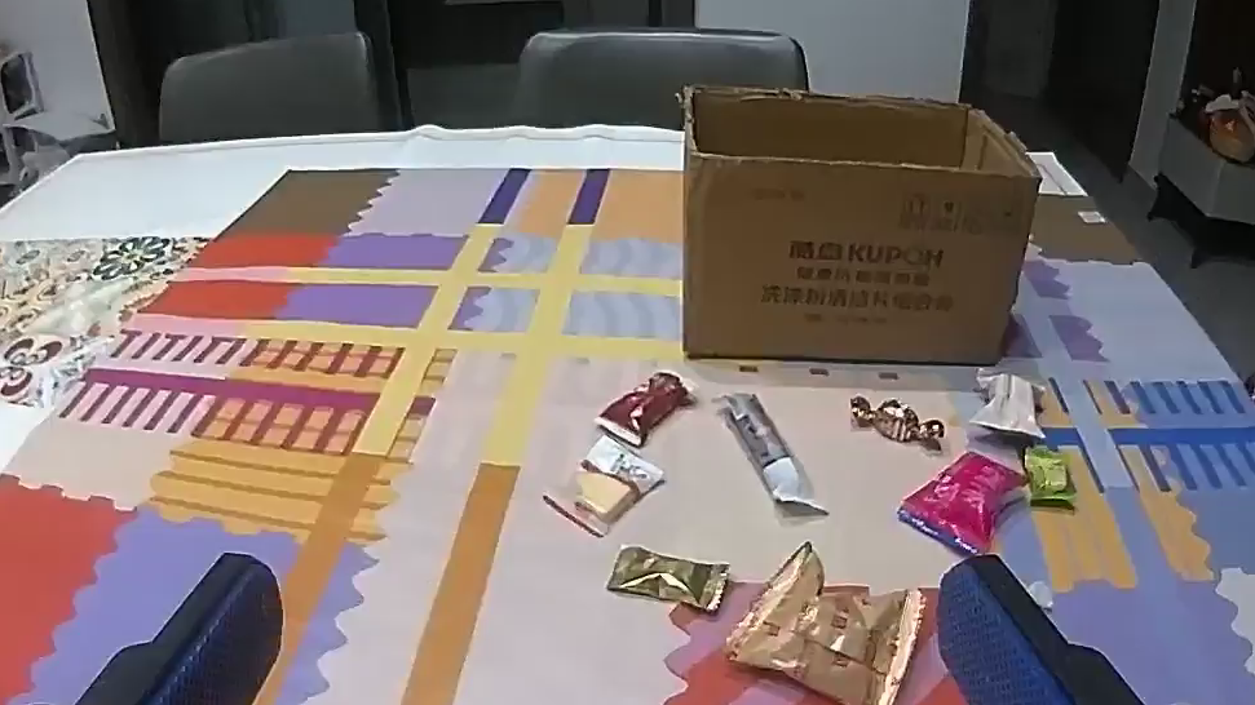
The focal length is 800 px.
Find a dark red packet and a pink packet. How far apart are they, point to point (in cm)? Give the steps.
Dark red packet: at (648, 403), depth ≈ 49.6 cm
Pink packet: at (962, 496), depth ≈ 40.5 cm
Gap in the image plane ≈ 17.8 cm
Depth gap = 49.6 − 40.5 = 9.1 cm
Straight-line distance = √(gap in the image plane² + depth gap²) = √(17.8² + 9.1²) = 20.0 cm
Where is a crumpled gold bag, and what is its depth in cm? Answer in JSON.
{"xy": [825, 637], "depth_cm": 33.0}
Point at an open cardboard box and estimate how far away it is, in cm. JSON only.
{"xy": [858, 260], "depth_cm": 49.5}
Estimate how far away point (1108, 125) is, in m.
2.759
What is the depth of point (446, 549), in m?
0.420
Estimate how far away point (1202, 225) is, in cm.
207.2
